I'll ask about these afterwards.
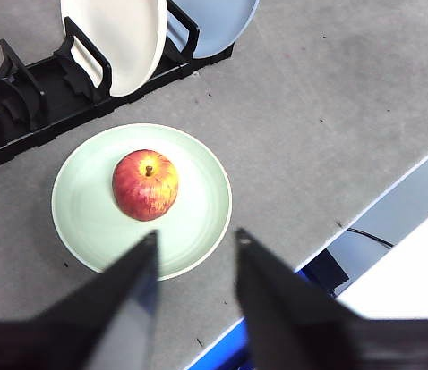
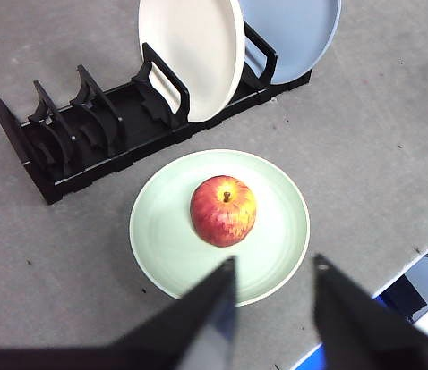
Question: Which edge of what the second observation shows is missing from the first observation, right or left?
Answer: Left.

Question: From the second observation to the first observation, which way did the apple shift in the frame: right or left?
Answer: Left.

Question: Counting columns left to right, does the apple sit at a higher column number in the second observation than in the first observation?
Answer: Yes.

